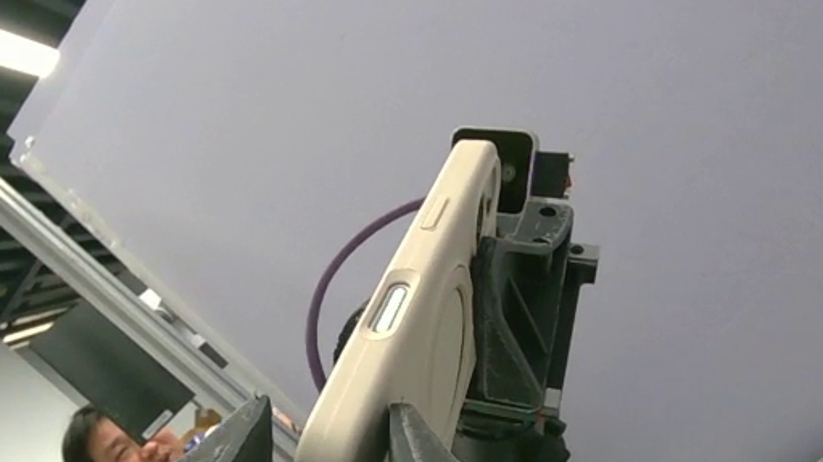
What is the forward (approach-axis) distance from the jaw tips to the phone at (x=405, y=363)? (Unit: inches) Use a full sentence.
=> Along where the gripper points, the separation between its tips and the phone at (x=405, y=363) is 0.3 in.
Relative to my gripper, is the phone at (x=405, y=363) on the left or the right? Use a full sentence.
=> Compared with the jaws, the phone at (x=405, y=363) is off to the right.
